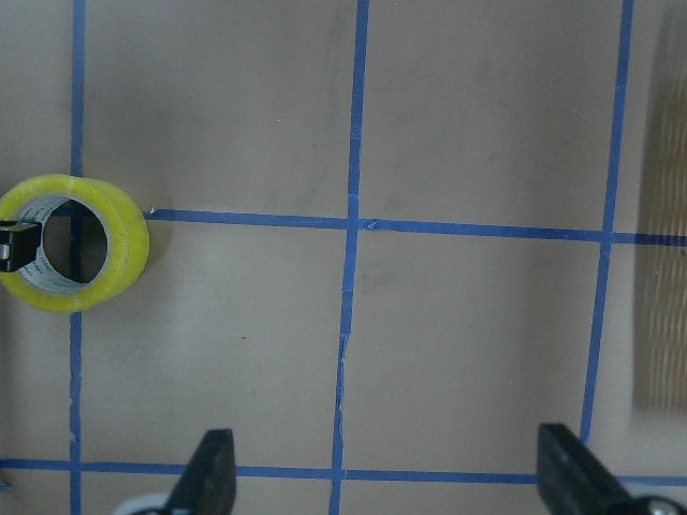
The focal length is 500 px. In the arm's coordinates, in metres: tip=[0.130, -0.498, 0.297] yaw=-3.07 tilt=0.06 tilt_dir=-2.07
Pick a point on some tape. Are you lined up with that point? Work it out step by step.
Tape: pixel (39, 284)
Spot straight below the gripper: (349, 307)
Gap right in the image ≈ -0.254 m
Gap up in the image ≈ 0.031 m
Image right, in the arm's axes = (cos(yaw), sin(yaw)) = (cos(-3.07), sin(-3.07)) = (-0.997, -0.072)
Image up, in the arm's axes = (-sin(yaw), cos(yaw)) = (0.072, -0.997)
Move = gap right × image right + gap up × image up = -0.254 × (-0.997, -0.072) + 0.031 × (0.072, -0.997) = (0.255, -0.013) m
Target = tip + move = (0.130, -0.498) + (0.255, -0.013) = (0.385, -0.511) m
Distance to move = √(0.255² + (-0.013)²) = 0.255 m
Lined up (within 0.02 m)? 0.255 ≥ 0.02, so no
